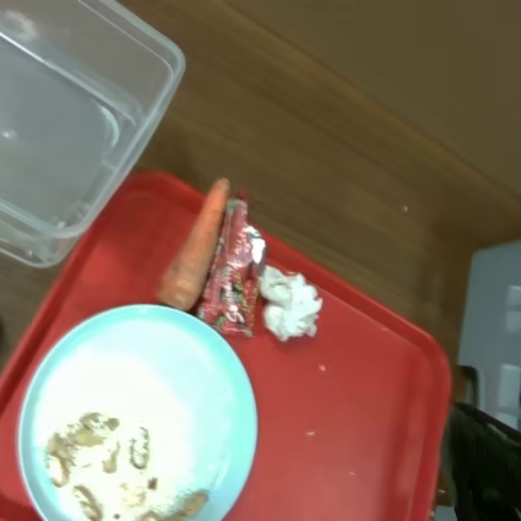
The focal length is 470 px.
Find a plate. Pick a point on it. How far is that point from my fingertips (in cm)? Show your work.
Where the fingertips would meet: at (213, 428), depth ≈ 9.5 cm
Plate: at (145, 362), depth ≈ 38.3 cm
Forward = object depth − fingertip depth = 38.3 − 9.5 = 28.8 cm
Right of the fingertips ≈ -5.8 cm
Down from the fingertips ≈ 4.8 cm
Distance = √(forward² + right² + down²) = √(28.8² + (-5.8)² + 4.8²) = 29.8 cm
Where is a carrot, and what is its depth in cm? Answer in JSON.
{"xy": [185, 274], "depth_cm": 38.8}
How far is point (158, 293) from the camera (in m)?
0.390
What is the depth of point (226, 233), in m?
0.428
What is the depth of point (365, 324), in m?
0.493
